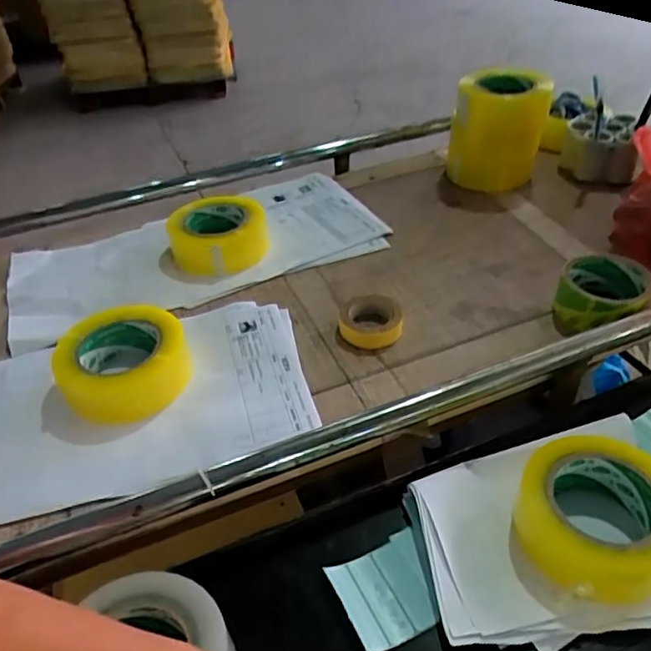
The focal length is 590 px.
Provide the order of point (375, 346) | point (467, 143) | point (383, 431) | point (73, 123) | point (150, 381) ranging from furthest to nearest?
1. point (73, 123)
2. point (467, 143)
3. point (375, 346)
4. point (150, 381)
5. point (383, 431)

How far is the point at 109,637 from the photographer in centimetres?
32.8

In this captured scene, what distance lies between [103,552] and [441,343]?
0.389m

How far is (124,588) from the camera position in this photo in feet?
1.436

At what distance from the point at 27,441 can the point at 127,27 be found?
2496mm

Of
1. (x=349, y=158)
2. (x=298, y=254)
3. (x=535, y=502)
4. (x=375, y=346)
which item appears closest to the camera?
(x=535, y=502)

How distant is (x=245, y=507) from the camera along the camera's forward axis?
537 millimetres

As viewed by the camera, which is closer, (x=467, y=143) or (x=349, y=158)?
(x=467, y=143)

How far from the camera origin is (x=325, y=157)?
3.215 feet

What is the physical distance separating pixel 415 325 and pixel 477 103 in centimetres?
37.4

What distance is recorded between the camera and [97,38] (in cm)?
251.4

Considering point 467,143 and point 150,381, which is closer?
point 150,381

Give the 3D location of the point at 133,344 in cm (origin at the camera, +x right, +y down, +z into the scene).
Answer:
(-21.0, 2.1, 64.3)

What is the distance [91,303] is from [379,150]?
54.7cm

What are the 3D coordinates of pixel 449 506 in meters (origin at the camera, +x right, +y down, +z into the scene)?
(0.107, 0.156, 0.506)

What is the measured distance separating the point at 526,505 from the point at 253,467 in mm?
225

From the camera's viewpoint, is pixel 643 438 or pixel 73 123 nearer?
pixel 643 438

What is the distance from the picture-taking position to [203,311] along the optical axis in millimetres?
724

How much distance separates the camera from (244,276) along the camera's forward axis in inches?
29.87

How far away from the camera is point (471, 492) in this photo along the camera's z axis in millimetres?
519

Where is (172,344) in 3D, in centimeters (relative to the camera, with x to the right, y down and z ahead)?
(-15.8, 1.9, 60.5)

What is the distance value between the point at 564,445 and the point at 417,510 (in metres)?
0.139

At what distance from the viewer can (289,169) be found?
972mm
